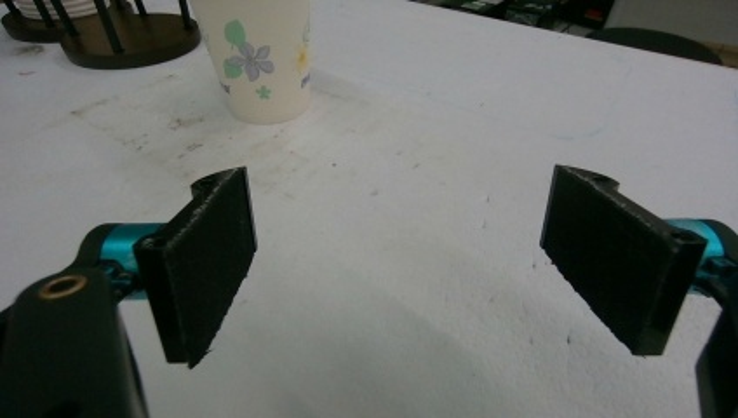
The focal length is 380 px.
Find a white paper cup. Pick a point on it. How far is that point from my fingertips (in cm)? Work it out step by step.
Where the fingertips would meet: pixel (398, 237), depth ≈ 11.2 cm
White paper cup: pixel (254, 30), depth ≈ 19.3 cm
Ahead = object depth − fingertip depth = 19.3 − 11.2 = 8.1 cm
Right of the fingertips ≈ -6.7 cm
Down from the fingertips ≈ -10.0 cm
Total distance = √(ahead² + right² + down²) = √(8.1² + (-6.7)² + (-10.0)²) = 14.5 cm
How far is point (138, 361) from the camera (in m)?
0.12
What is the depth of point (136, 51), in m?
0.29
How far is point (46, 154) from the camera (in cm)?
20.8
